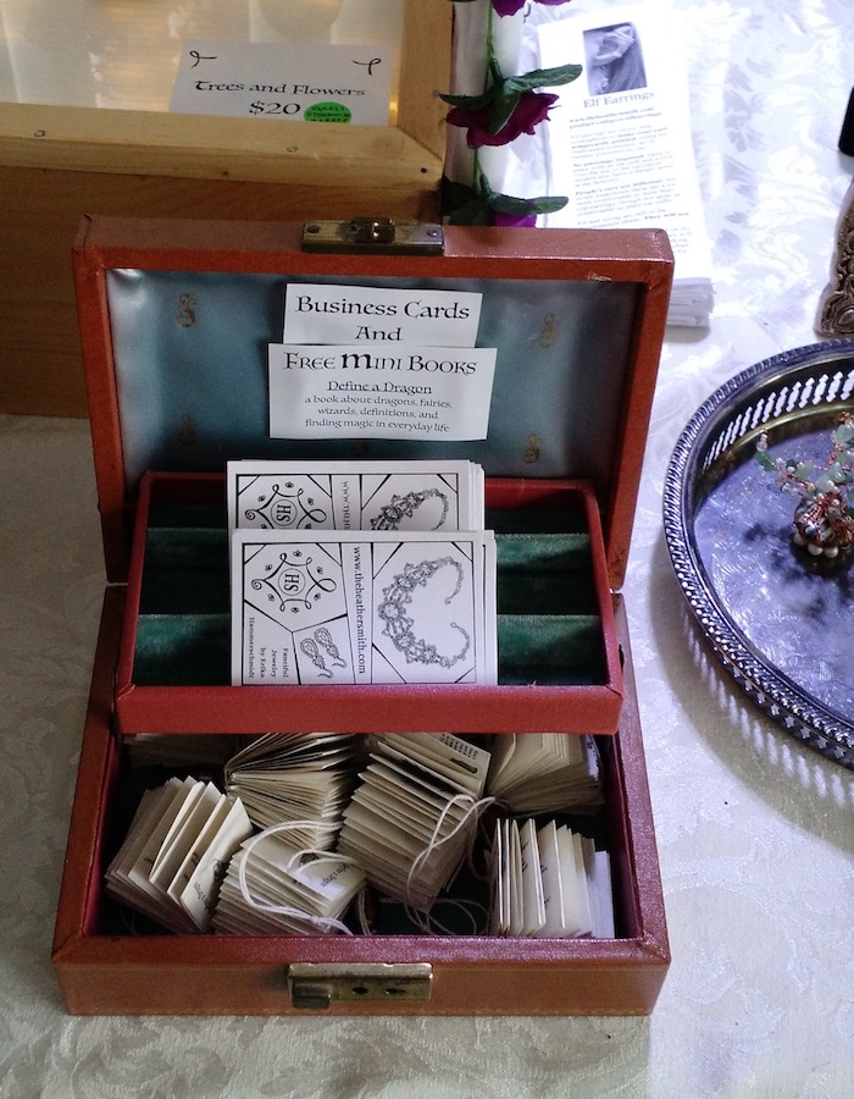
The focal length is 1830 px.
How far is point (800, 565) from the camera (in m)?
0.73
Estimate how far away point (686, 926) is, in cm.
63.2
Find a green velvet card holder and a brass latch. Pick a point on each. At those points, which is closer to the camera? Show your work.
Green velvet card holder: pixel (525, 600), depth ≈ 65.6 cm
Brass latch: pixel (356, 983), depth ≈ 58.5 cm
Depths: 58.5 < 65.6
Answer: brass latch
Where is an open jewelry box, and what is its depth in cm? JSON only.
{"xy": [548, 597], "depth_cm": 65.6}
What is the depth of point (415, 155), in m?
0.69
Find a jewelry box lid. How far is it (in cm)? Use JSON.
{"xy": [231, 319], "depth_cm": 63.0}
